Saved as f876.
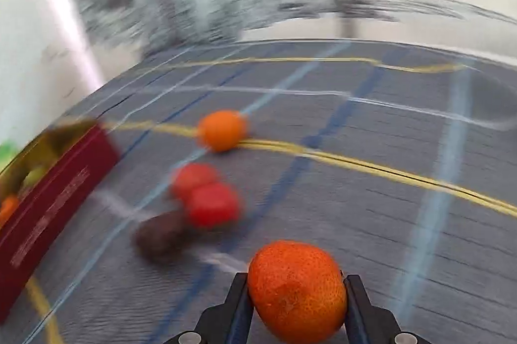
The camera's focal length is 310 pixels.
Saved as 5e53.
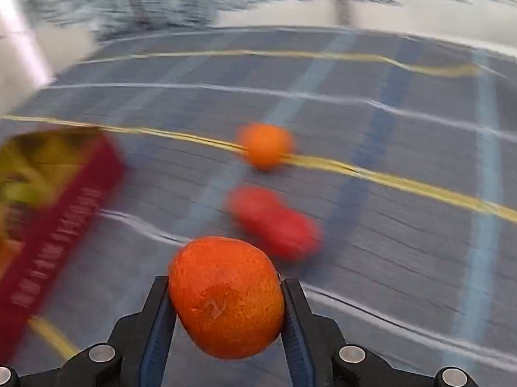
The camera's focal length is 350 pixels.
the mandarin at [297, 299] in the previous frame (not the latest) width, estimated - 0.031 metres
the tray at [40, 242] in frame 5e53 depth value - 0.232 metres
